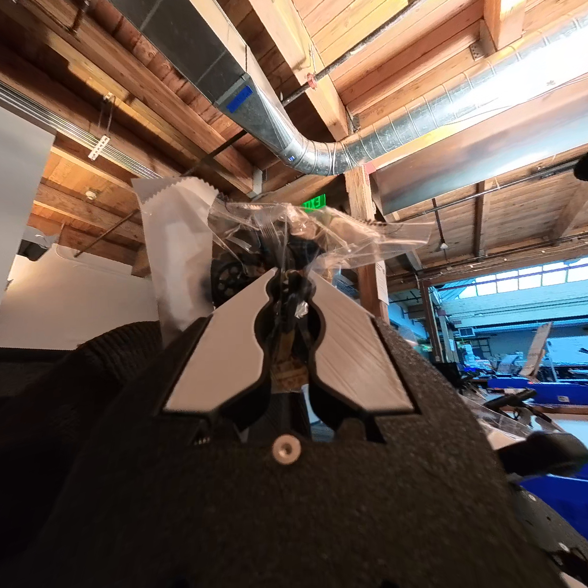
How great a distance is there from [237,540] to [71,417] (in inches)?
11.54

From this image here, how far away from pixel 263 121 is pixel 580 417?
250.6 centimetres

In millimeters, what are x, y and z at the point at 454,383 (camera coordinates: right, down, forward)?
(2488, 1380, 3813)

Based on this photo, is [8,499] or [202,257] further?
[8,499]

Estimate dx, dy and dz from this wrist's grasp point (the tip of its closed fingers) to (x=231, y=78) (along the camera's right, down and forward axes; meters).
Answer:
(-0.369, -1.253, 1.300)

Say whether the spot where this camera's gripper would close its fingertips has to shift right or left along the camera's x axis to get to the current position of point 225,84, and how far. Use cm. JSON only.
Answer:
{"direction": "left", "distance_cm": 41.1}

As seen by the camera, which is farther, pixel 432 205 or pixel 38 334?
pixel 432 205

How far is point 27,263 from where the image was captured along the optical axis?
3323 millimetres

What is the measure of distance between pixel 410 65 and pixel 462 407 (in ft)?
10.039

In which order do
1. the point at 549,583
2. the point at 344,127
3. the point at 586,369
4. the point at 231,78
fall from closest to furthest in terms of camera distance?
the point at 549,583, the point at 231,78, the point at 344,127, the point at 586,369

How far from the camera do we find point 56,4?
1.554 m

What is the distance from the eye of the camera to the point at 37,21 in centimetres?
156.5

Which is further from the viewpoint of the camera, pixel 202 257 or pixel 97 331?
pixel 97 331

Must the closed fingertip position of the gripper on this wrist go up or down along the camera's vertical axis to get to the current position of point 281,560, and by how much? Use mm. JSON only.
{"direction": "down", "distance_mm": 56}

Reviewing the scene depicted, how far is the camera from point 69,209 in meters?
3.305

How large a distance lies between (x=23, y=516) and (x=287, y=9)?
2.464 meters

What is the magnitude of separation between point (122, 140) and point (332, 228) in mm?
3319

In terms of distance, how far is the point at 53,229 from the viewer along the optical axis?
12.102ft

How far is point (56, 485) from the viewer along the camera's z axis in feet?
0.665

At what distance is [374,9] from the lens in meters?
1.768

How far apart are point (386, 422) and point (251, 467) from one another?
3.4 cm

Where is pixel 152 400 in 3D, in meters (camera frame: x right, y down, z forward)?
(-0.038, 0.028, 0.066)

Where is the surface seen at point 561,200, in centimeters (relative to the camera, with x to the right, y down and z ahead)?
(430.6, -150.1, 397.1)

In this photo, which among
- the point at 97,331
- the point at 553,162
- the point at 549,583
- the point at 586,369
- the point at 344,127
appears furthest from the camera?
the point at 586,369

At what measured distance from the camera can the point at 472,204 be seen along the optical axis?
3.963 metres

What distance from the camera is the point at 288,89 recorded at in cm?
221.3

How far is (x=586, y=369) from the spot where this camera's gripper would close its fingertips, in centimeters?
715.5
